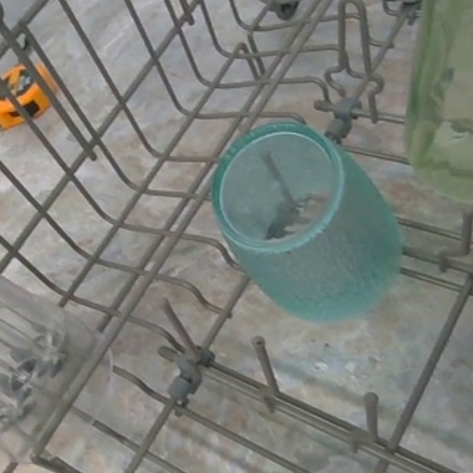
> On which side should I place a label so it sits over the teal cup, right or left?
Right
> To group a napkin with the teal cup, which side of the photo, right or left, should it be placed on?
Right
